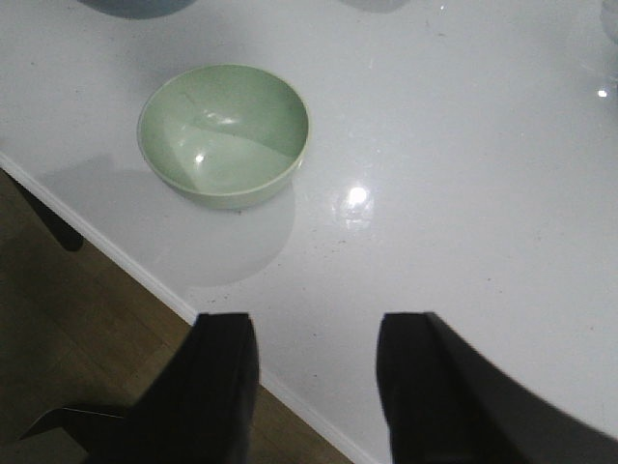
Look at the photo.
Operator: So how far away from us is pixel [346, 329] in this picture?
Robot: 35.9 centimeters.
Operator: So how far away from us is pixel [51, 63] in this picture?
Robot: 47.4 centimeters.
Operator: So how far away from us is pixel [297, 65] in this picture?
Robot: 49.1 centimeters.
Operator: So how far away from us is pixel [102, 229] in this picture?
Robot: 39.0 centimeters.
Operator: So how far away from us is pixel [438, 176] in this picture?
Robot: 43.1 centimeters.
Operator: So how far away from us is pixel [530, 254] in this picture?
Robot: 39.7 centimeters.
